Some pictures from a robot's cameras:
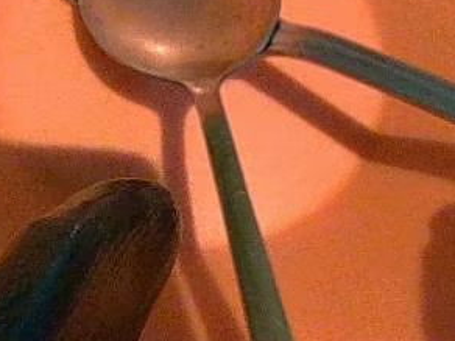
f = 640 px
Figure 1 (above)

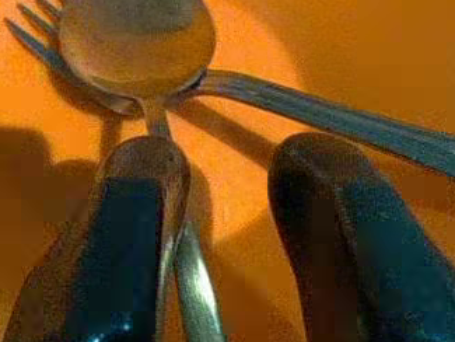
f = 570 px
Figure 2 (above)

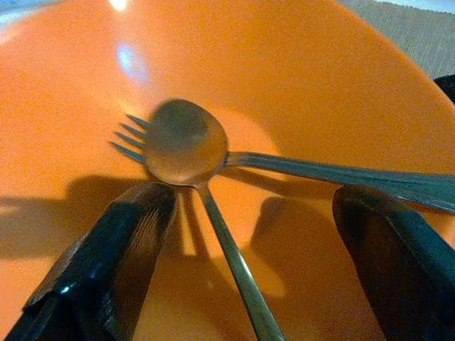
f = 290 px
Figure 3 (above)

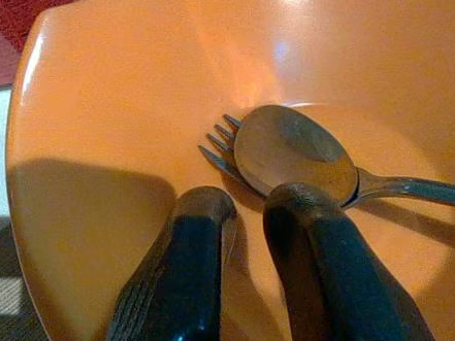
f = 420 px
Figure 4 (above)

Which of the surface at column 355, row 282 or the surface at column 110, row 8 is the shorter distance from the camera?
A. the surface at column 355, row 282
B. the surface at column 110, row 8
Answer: A. the surface at column 355, row 282
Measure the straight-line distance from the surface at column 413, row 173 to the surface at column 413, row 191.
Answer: 1.3 centimeters.
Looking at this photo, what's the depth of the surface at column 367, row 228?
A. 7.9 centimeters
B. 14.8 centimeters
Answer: B. 14.8 centimeters
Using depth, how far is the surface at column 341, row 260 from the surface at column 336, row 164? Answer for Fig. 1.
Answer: 2.5 centimeters.
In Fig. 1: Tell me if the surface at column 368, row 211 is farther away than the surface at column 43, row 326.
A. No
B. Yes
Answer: B. Yes
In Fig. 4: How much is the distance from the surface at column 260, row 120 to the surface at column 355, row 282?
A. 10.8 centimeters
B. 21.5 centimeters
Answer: A. 10.8 centimeters
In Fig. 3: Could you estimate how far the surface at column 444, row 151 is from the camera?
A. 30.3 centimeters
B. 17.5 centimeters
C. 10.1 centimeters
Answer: C. 10.1 centimeters
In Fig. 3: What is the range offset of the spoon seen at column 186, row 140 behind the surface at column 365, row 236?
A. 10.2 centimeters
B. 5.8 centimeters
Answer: B. 5.8 centimeters
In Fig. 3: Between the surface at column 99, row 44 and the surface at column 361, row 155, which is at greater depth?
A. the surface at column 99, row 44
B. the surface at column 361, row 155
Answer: A. the surface at column 99, row 44
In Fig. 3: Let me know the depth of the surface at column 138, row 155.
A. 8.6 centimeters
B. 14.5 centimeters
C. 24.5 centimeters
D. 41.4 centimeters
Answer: B. 14.5 centimeters
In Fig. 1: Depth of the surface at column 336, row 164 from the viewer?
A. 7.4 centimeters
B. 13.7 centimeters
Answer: B. 13.7 centimeters
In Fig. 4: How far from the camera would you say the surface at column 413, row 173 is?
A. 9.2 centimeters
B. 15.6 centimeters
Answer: B. 15.6 centimeters
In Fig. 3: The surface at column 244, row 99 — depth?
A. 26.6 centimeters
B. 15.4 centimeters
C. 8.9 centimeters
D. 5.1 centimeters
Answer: B. 15.4 centimeters
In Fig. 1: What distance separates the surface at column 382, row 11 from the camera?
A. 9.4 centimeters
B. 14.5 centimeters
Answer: B. 14.5 centimeters
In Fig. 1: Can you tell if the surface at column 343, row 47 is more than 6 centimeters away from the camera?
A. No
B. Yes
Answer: B. Yes
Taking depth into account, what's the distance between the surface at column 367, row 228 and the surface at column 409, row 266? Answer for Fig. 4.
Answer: 1.8 centimeters.
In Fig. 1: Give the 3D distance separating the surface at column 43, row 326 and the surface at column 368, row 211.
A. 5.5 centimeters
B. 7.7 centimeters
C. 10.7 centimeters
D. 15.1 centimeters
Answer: B. 7.7 centimeters
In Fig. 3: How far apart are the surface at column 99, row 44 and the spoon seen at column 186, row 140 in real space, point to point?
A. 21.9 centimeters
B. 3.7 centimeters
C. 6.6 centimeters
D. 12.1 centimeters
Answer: C. 6.6 centimeters
